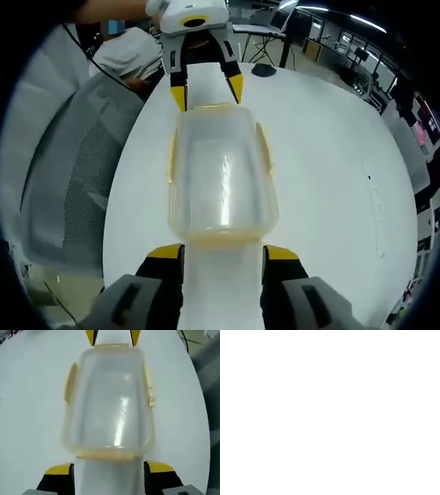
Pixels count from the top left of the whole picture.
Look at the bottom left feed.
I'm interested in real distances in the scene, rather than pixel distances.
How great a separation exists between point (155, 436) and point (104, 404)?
10.9 centimetres

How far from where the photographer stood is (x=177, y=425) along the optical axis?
0.19 meters

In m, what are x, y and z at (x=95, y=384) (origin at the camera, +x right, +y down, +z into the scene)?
(-0.031, -0.058, 0.241)

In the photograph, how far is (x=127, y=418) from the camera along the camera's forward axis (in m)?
0.21

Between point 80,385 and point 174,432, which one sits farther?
point 80,385

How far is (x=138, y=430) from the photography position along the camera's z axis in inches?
7.80

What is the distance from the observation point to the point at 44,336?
14.57 inches

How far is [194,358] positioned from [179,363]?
70mm

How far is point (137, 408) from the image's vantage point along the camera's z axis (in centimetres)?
21.4

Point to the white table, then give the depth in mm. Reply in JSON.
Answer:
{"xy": [22, 414], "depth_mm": 231}

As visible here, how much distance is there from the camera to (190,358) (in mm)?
261

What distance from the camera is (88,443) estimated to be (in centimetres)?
19.6

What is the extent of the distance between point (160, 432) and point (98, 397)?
134 mm

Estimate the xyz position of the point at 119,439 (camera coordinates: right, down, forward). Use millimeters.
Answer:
(15, 46, 195)

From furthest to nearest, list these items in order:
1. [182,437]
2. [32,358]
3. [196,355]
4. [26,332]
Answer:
1. [26,332]
2. [32,358]
3. [196,355]
4. [182,437]

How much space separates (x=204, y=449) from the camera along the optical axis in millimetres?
168

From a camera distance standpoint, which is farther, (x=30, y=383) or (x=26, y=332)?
(x=26, y=332)

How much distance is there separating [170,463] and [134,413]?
0.369ft
